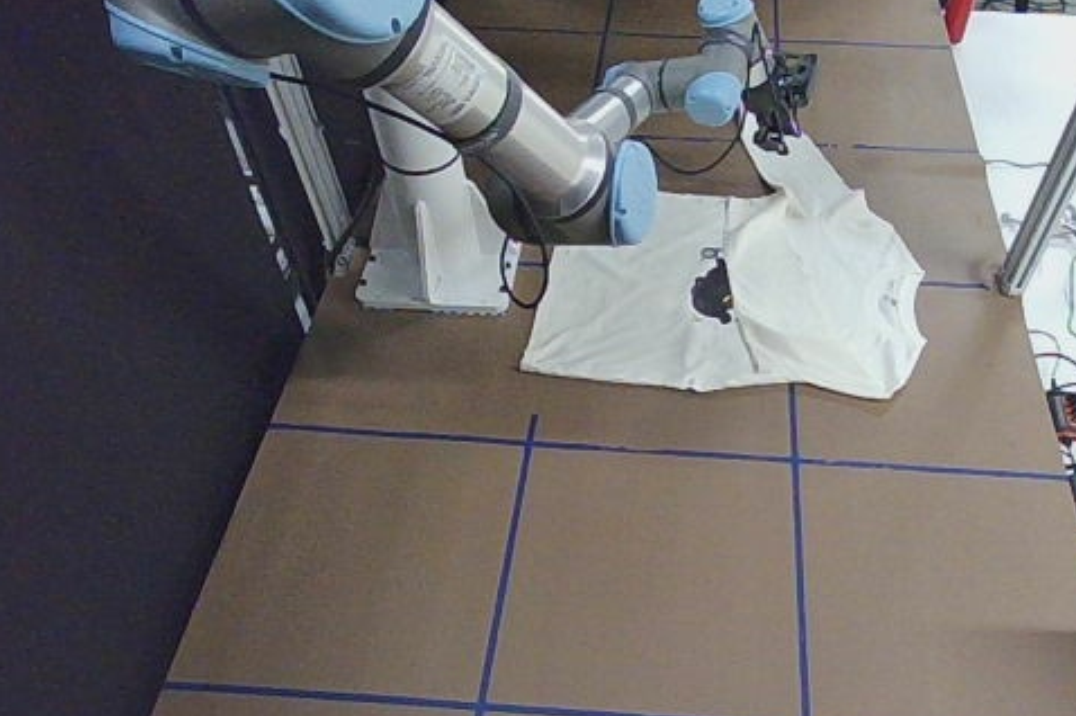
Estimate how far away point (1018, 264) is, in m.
1.384
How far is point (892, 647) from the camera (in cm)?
107.0
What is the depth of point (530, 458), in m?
1.238
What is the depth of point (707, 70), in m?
1.205
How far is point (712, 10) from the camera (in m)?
1.211
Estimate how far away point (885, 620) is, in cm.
109.0
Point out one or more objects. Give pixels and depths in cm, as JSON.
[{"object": "red cylinder", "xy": [960, 5], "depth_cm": 203.2}]
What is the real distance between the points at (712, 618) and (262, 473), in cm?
69.0
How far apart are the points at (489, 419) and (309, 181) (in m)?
0.484
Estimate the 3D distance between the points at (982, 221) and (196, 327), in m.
1.343
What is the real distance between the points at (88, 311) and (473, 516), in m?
0.514
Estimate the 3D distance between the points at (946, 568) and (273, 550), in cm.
92.5
